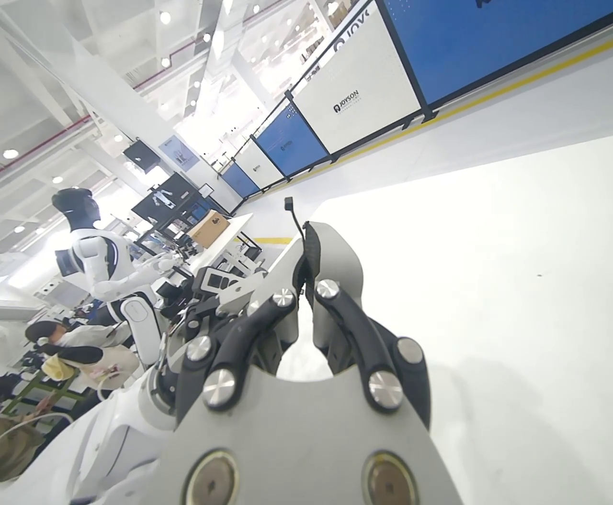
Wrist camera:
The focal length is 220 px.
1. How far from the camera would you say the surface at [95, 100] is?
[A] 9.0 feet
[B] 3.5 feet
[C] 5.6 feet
A
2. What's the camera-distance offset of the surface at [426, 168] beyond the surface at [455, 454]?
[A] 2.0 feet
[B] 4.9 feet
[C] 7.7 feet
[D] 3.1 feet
B
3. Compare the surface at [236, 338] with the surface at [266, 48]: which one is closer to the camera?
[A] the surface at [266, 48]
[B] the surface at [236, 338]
B
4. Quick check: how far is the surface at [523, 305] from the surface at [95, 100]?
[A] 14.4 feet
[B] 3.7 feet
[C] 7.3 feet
A
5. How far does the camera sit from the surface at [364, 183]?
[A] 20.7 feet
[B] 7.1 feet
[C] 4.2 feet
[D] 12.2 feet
B
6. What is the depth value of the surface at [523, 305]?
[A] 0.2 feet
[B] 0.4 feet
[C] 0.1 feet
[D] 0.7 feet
D
